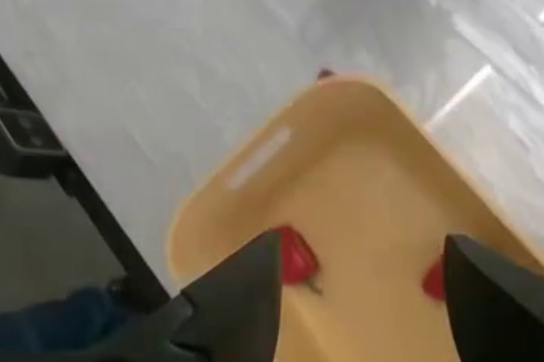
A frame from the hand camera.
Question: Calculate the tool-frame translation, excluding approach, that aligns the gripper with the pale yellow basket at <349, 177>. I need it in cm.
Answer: right by 0.8 and down by 6.4

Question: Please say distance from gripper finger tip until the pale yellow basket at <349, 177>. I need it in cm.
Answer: 20.9

